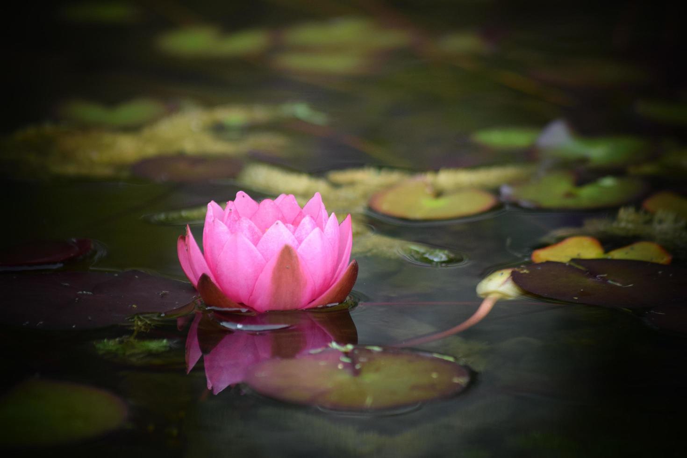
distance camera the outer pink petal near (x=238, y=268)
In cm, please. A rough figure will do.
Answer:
60 cm
